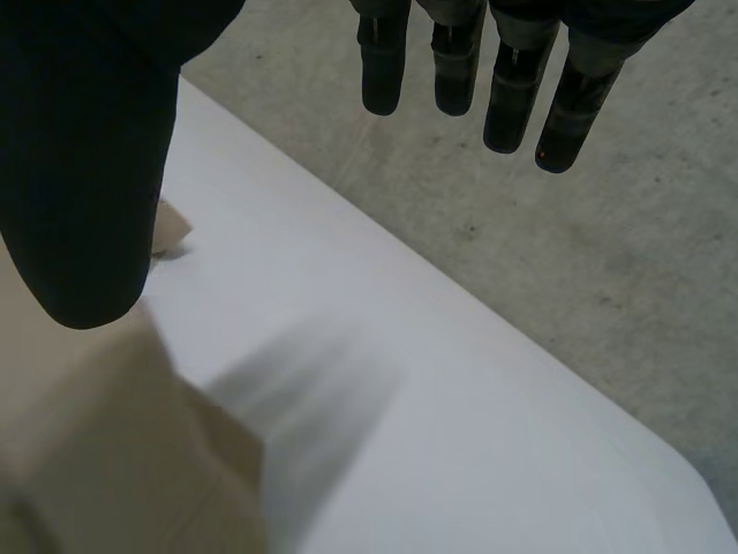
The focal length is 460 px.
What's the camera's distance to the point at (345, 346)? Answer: It's 40.8cm away.
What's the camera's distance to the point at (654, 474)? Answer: It's 50.8cm away.
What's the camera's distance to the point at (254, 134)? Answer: It's 72.1cm away.
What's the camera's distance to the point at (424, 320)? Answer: It's 52.8cm away.
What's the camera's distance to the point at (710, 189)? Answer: It's 53.8cm away.
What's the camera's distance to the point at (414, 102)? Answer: It's 63.6cm away.
